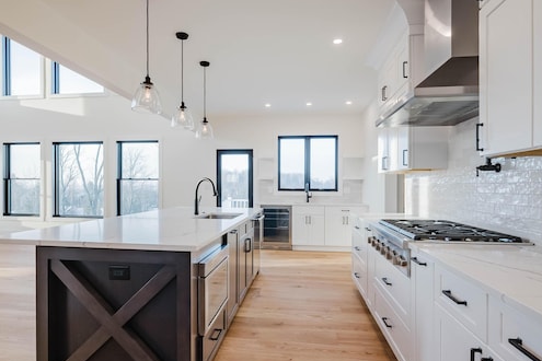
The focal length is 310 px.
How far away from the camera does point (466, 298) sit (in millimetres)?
1257

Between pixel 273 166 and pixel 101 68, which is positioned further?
pixel 273 166

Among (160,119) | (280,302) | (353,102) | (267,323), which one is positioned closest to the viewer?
(267,323)

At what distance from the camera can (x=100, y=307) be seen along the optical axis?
5.60 feet

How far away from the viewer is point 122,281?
5.72 ft

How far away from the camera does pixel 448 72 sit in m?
2.13

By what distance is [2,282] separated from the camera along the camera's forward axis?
365cm

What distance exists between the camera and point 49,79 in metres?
7.20

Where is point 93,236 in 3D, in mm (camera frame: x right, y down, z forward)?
(-1063, 338, 1808)

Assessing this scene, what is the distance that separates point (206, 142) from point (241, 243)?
4.18 meters

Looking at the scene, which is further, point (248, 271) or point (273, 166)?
point (273, 166)

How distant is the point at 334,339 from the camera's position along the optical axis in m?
2.51

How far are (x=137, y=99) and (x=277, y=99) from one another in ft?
10.9

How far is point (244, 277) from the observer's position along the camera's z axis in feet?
10.7

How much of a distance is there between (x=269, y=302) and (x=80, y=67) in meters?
3.06

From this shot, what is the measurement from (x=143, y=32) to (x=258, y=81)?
74.3 inches

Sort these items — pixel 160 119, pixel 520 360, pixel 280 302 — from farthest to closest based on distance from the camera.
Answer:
1. pixel 160 119
2. pixel 280 302
3. pixel 520 360

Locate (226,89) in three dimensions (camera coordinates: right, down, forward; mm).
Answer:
(-720, -1432, 4951)

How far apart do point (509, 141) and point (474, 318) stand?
2.63ft

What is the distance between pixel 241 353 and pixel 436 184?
2357mm

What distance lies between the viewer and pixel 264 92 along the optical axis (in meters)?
5.16

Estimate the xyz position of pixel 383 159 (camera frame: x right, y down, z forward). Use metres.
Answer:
(1.36, -0.25, 3.92)

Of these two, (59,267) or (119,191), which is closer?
(59,267)
